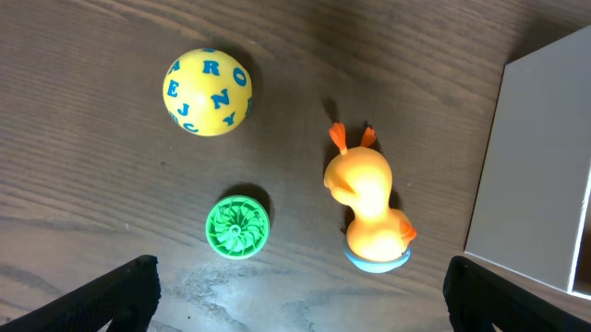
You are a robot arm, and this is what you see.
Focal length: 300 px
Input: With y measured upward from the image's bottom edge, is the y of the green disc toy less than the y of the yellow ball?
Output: yes
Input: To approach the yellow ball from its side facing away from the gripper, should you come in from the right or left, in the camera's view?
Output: left
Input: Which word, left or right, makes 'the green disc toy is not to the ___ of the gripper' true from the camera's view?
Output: right
